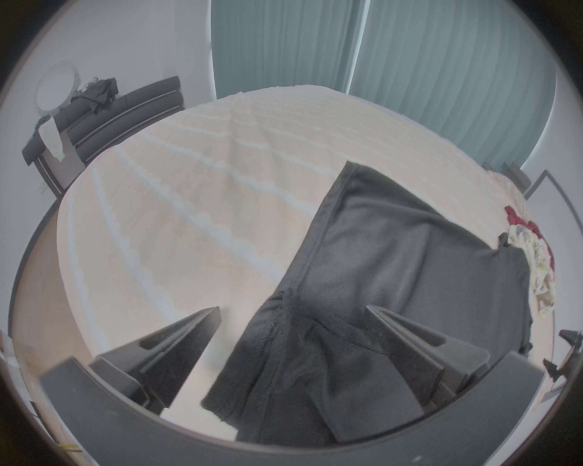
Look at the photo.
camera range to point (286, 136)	27 cm
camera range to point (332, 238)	14 cm
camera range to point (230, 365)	8 cm
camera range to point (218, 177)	18 cm
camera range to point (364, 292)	12 cm
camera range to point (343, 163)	23 cm
